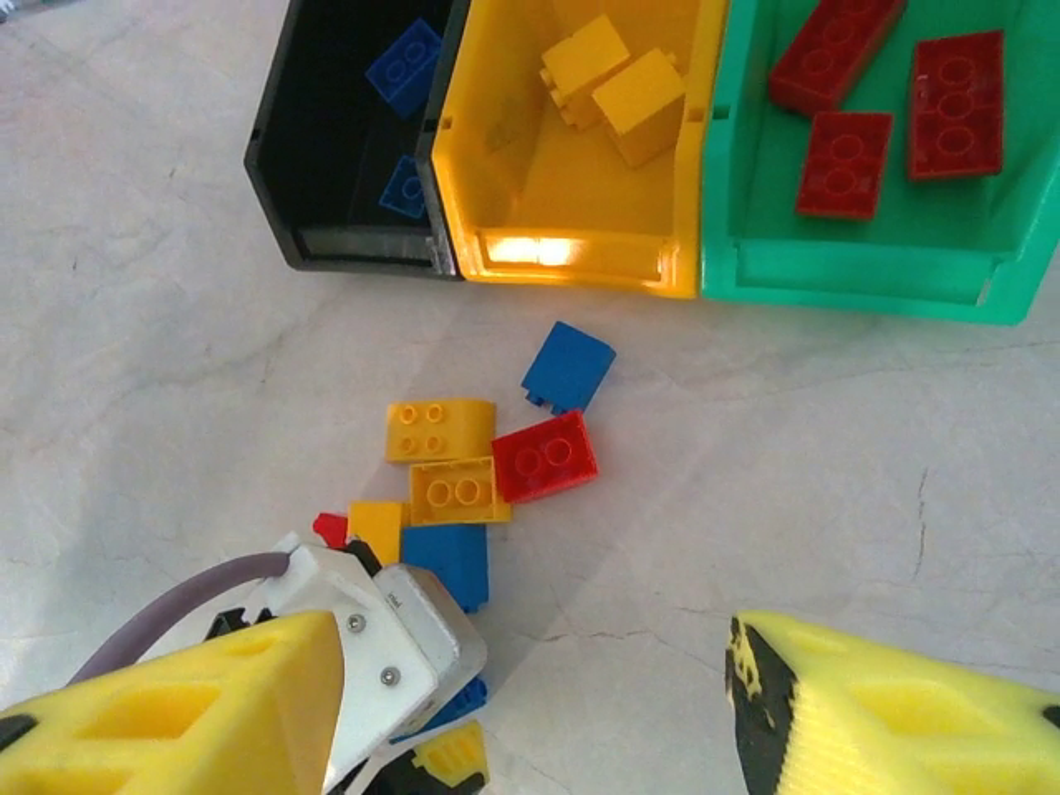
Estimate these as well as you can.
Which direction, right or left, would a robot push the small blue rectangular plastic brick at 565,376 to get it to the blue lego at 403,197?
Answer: Left
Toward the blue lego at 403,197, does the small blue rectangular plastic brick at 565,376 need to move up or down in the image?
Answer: Up
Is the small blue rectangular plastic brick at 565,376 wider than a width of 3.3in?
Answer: No
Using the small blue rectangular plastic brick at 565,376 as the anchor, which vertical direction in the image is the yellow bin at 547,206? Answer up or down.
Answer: Up
